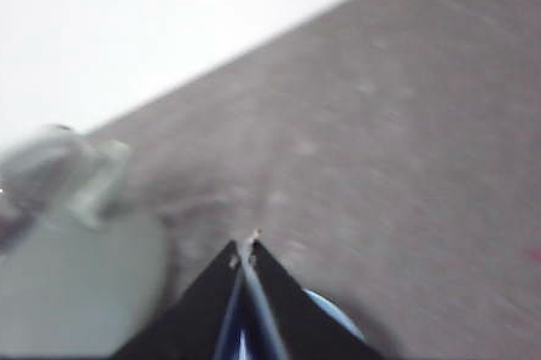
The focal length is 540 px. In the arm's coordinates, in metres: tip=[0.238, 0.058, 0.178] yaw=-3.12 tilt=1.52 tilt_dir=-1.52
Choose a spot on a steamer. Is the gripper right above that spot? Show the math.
Steamer: at (29, 261)
Spot straight below the gripper: below the picture
Offset right in the picture: about -0.174 m
Offset up in the picture: about 0.167 m
Picture right, in the arm's axes = (cos(yaw), sin(yaw)) = (cos(-3.12), sin(-3.12)) = (-1.000, -0.022)
Picture up, in the arm's axes = (-sin(yaw), cos(yaw)) = (0.022, -1.000)
Move = offset right * picture right + offset up * picture up = -0.174 * (-1.000, -0.022) + 0.167 * (0.022, -1.000) = (0.178, -0.163) m
Target = tip + move = (0.238, 0.058) + (0.178, -0.163) = (0.416, -0.105) m
Distance to move = sqrt(0.178^2 + (-0.163)^2) = 0.241 m
Lined up (within 0.02 m)? 0.241 >= 0.02, so no
